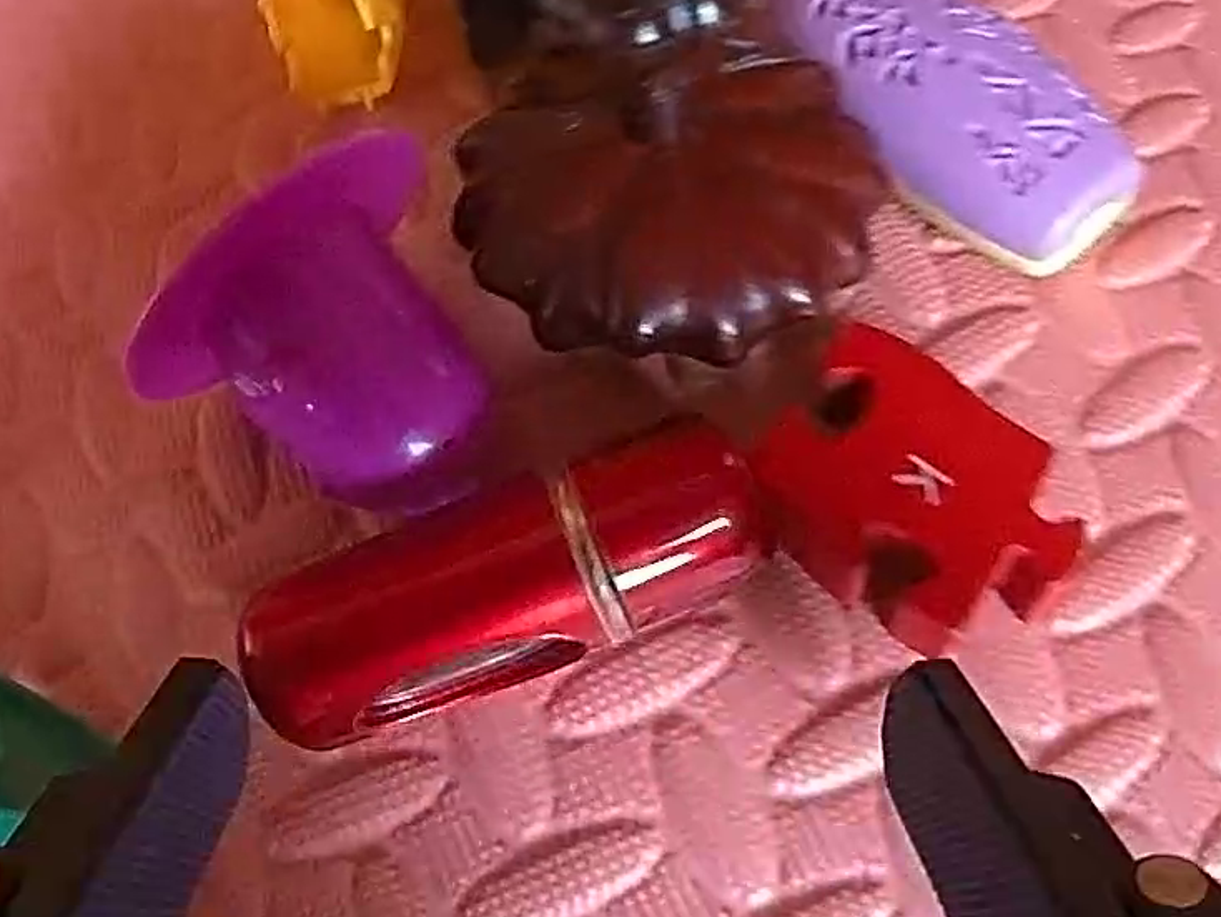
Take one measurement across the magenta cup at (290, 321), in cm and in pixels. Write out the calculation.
Real size ≈ 4.5 cm
Opposite edges: (254, 196), (342, 500)
Size in pixels = √((342 − 254)² + (500 − 196)²) = 316 px
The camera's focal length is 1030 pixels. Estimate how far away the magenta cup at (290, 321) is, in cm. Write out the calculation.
Distance from the camera = focal length × real size / size in pixels = 1030 × 4.5 / 316 = 14.7 cm
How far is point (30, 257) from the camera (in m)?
0.207
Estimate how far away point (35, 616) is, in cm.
16.2
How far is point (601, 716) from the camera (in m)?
0.139
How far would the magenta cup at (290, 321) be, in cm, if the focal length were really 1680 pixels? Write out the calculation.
Distance from the camera = focal length × real size / size in pixels = 1680 × 4.5 / 316 = 23.9 cm
